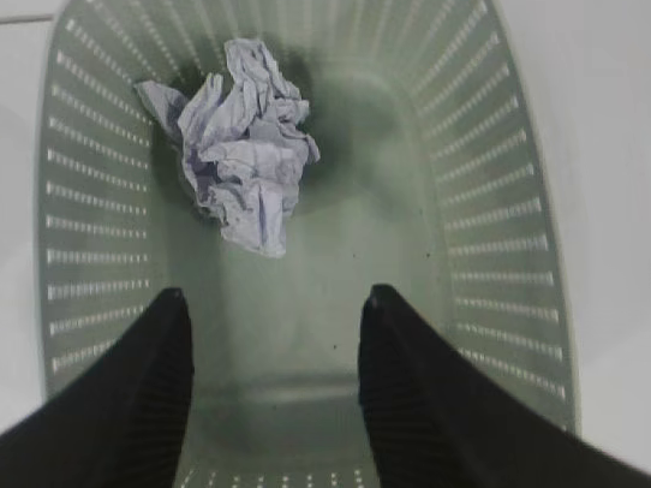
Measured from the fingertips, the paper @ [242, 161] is 10 cm away.
